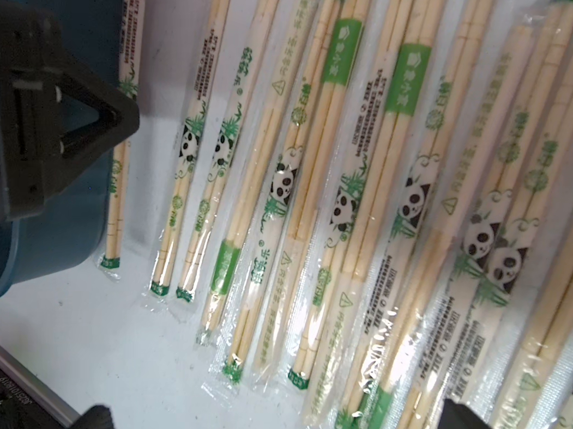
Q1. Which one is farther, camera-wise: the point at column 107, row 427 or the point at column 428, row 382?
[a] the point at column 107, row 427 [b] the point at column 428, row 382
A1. b

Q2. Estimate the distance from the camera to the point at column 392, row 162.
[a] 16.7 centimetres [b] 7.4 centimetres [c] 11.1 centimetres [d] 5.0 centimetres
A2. a

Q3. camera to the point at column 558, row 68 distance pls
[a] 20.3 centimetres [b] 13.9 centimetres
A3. b

